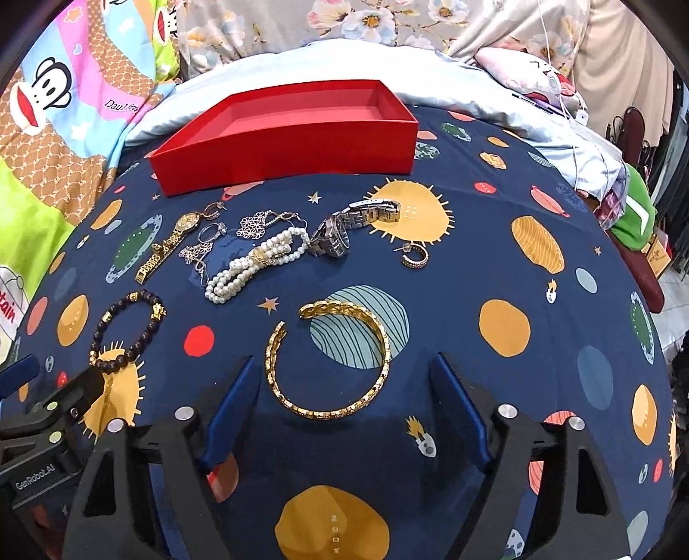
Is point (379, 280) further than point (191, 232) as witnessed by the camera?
No

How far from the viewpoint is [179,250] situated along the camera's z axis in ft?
0.553

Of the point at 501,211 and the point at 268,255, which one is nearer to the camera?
the point at 268,255

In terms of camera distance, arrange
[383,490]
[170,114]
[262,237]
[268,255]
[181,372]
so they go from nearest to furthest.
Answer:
1. [383,490]
2. [181,372]
3. [268,255]
4. [262,237]
5. [170,114]

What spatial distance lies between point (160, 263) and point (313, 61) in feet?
2.624

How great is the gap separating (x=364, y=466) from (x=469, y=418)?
0.049m

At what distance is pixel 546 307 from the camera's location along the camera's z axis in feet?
0.436

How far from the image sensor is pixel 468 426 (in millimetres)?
73

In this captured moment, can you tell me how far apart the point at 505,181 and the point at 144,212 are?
0.365 m

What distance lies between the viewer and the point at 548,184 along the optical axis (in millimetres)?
229

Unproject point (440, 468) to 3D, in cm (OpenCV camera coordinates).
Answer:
(4.0, 7.6, 8.9)

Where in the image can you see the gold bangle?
[329, 359]

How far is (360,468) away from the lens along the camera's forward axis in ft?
0.302

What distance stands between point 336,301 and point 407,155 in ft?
0.466

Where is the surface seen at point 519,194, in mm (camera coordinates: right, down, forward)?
(168, -92, 206)

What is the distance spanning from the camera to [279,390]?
113mm

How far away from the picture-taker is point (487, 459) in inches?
2.20

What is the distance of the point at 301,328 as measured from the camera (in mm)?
132
